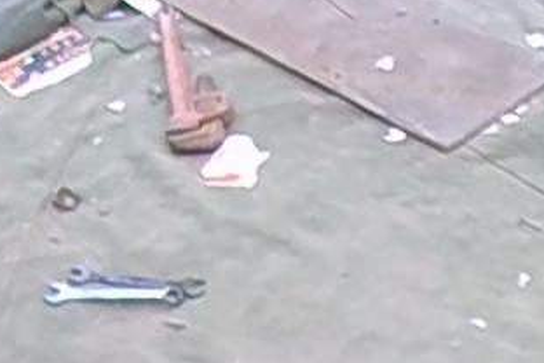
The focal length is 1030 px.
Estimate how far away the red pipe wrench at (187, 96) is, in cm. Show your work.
Edges: (167, 4), (179, 153)
Real size parallel to the image plane ≈ 20.1 cm
Size in the image = √((179 - 167)² + (153 - 4)²) = 149 px
Depth = focal length × real size / size in the image = 1030 × 20.1 / 149 = 138.9 cm
